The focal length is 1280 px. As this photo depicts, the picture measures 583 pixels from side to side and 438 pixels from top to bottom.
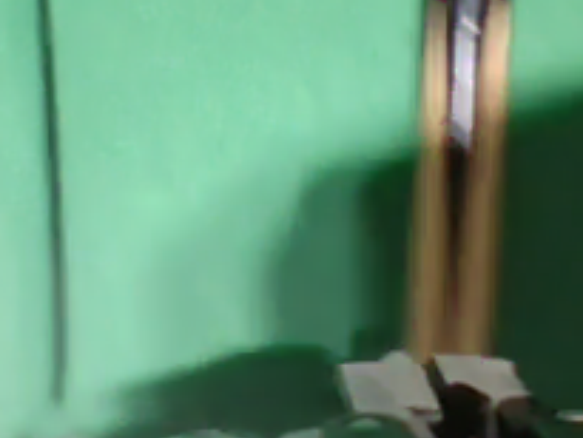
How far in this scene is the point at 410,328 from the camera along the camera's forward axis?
28.0 cm

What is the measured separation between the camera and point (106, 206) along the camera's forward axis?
280 mm

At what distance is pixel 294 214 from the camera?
28.6cm

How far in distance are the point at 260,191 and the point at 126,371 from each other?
0.049 meters

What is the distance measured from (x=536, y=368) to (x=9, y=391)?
4.56 inches

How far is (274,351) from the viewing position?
0.933 ft

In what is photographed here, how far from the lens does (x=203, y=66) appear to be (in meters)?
0.284

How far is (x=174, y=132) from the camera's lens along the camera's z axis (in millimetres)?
283

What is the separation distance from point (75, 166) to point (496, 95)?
0.092m

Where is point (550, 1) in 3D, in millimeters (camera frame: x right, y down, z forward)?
(59, -50, 297)

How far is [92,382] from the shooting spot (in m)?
0.280

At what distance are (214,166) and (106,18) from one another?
41 millimetres

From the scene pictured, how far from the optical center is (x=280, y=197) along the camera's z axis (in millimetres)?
286

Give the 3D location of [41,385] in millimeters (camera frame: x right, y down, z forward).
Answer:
(-51, 34, 265)

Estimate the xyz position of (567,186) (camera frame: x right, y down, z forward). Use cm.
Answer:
(6.2, -0.8, 29.7)

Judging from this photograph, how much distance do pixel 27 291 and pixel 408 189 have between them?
0.088 meters

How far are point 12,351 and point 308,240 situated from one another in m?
0.069

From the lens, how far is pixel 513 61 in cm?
29.5

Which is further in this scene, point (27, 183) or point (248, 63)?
point (248, 63)
